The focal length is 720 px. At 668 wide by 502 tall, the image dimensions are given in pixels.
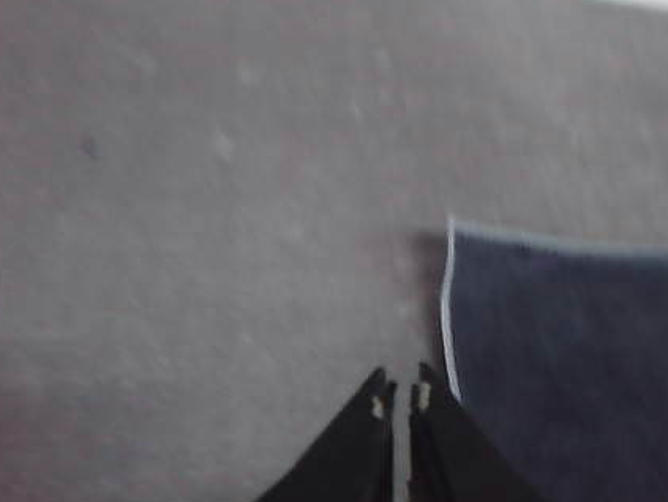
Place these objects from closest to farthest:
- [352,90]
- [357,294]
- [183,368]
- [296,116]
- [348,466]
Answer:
[348,466]
[183,368]
[357,294]
[296,116]
[352,90]

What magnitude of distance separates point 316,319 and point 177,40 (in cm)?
24.1

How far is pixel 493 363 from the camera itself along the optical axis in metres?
0.408

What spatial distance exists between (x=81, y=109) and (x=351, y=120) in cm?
17.4

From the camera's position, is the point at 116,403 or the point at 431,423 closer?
the point at 431,423

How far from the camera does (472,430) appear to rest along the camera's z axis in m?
0.098

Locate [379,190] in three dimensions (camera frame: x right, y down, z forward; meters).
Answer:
(0.030, -0.040, 0.472)

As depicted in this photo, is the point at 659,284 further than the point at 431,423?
Yes

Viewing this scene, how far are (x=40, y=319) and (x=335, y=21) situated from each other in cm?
33.7

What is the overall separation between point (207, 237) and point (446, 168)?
0.179 m

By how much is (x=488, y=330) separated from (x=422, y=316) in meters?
0.041

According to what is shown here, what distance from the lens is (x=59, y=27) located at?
19.39 inches

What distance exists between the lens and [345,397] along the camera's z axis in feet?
1.232

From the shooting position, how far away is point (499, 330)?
0.423 m

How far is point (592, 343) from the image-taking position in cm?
43.4

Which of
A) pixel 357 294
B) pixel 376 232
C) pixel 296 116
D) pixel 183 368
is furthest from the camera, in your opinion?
pixel 296 116

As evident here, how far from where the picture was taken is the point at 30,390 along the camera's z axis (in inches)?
13.52

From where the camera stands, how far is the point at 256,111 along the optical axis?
0.489m

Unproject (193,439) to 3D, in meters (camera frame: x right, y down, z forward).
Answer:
(-0.064, 0.087, 0.345)

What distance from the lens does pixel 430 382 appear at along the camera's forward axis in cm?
11.8

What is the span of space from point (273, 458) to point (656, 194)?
36.7cm

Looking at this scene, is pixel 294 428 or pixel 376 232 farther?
pixel 376 232

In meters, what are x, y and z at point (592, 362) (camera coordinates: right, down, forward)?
(0.156, 0.067, 0.425)
